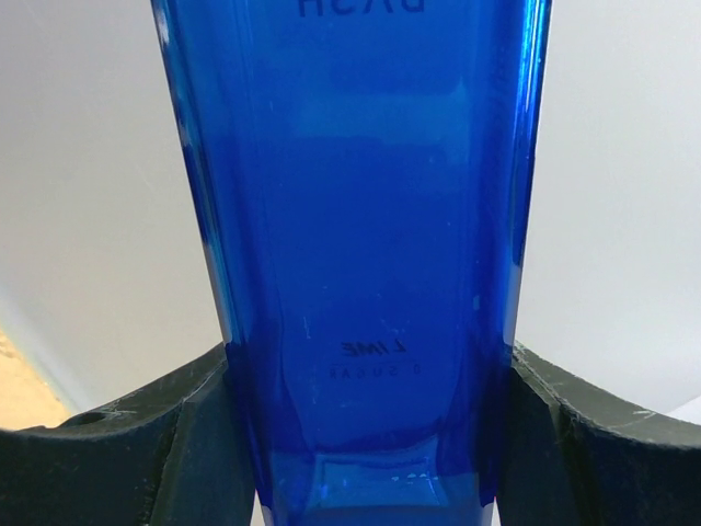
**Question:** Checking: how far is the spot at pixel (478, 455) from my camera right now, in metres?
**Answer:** Approximately 0.11 m

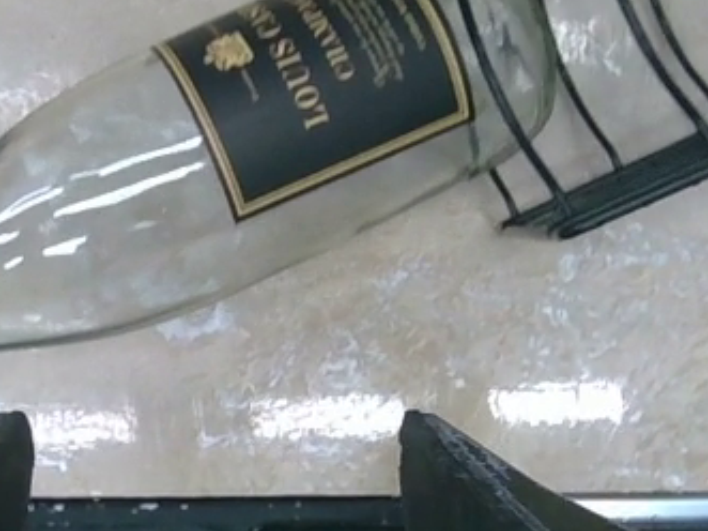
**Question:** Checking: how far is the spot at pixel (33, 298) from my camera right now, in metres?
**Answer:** Approximately 0.27 m

